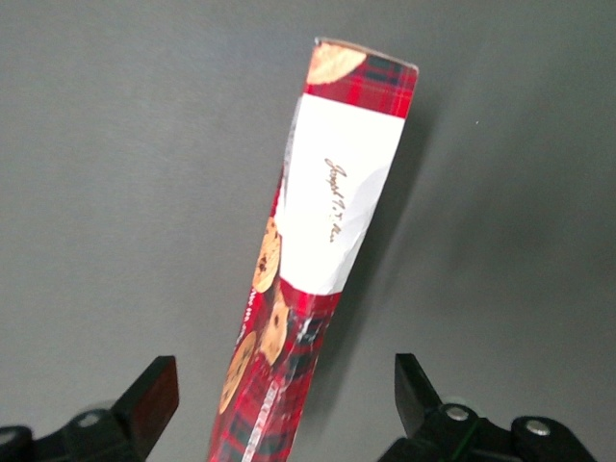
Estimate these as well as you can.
What's the left-right and up-down distance between where the gripper is pointing and the box near (327, 232) in cm? Reply in plain English.
To center the box near (327, 232) on the tool axis, the gripper moves 1.8 centimeters right and 5.8 centimeters up.
